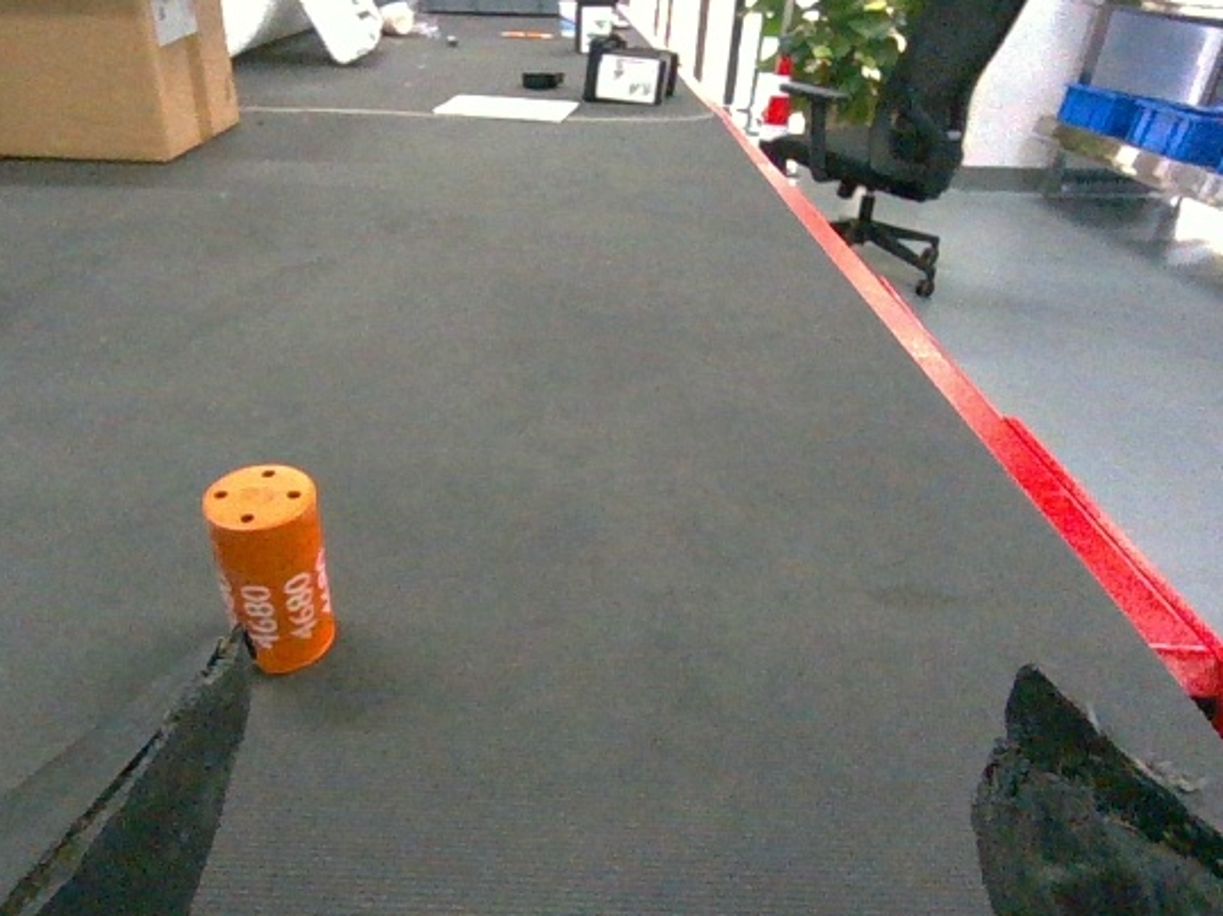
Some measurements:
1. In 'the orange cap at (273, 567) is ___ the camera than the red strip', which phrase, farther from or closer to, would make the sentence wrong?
Farther from
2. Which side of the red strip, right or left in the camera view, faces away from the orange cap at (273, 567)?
Right
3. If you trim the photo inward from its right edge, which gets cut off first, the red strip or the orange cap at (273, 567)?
The red strip
